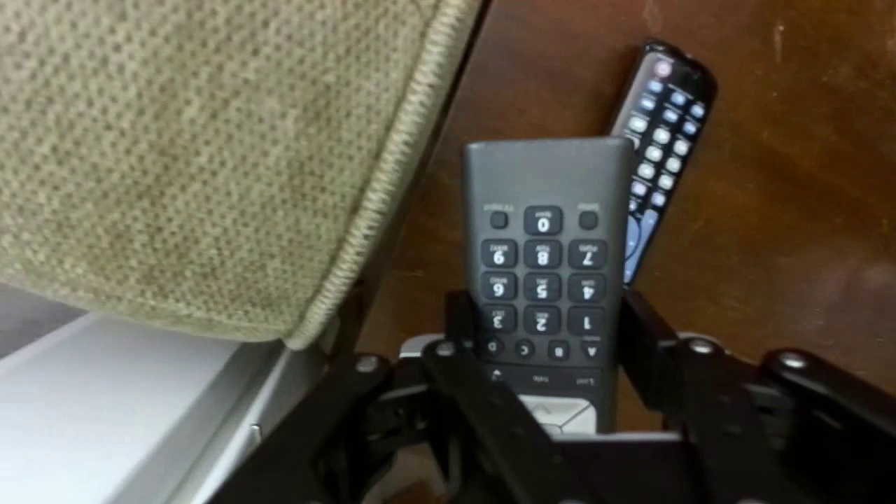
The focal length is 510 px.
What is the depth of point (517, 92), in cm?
26.9
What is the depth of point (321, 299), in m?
0.169
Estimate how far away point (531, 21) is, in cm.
26.4
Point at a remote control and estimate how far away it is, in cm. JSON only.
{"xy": [546, 186], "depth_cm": 14.9}
